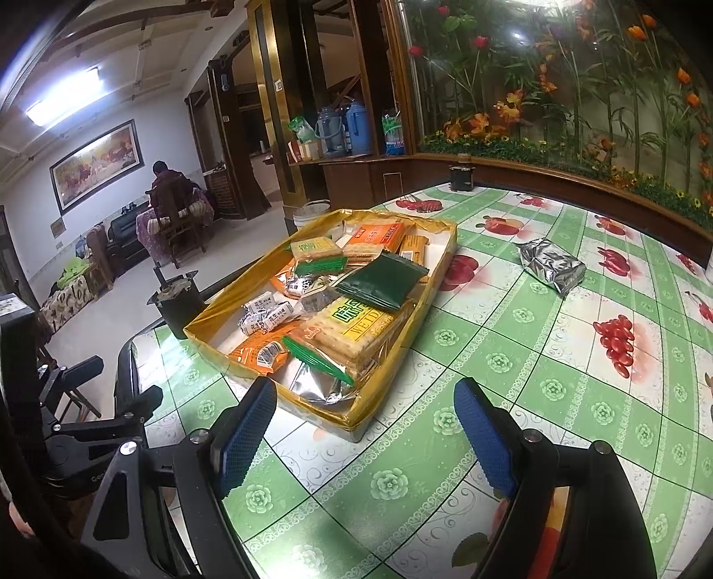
the spot at pixel (167, 150) depth estimate - 124 inches
camera-to-spot at pixel (254, 402) distance - 4 inches
the spot at pixel (183, 377) observed depth - 9 inches
Euclidean distance the spot at pixel (183, 377) to the spot at pixel (254, 402) - 8 inches
the spot at pixel (141, 375) z-depth - 9 inches
